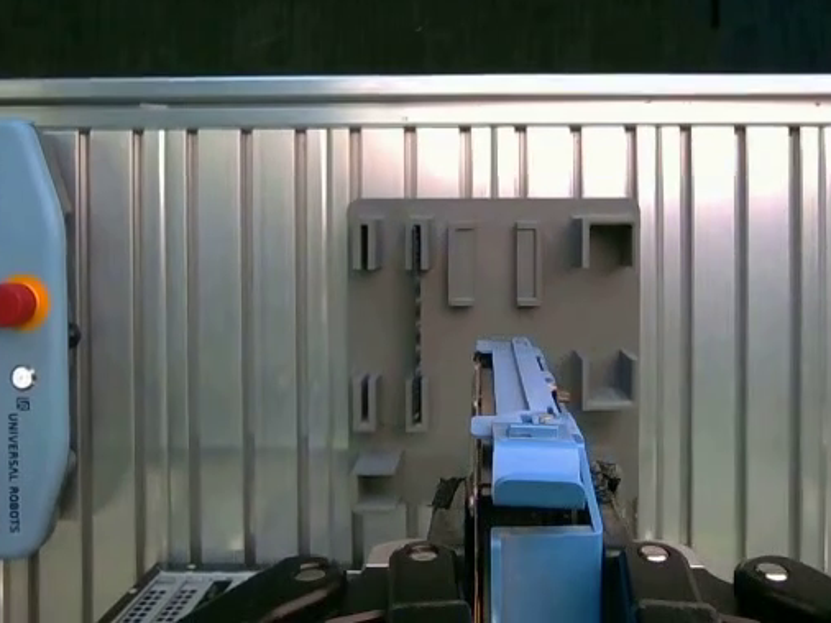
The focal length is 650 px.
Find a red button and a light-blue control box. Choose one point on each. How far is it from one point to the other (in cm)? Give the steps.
Red button: pixel (7, 304), depth ≈ 40.6 cm
Light-blue control box: pixel (9, 346), depth ≈ 42.5 cm
Offset across the image ≈ 3.2 cm
Depth offset = 42.5 − 40.6 = 1.9 cm
Distance = √(offset across the image² + depth offset²) = √(3.2² + 1.9²) = 3.7 cm
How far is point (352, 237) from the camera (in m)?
0.452
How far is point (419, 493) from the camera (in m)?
0.463
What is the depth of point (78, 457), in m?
0.466
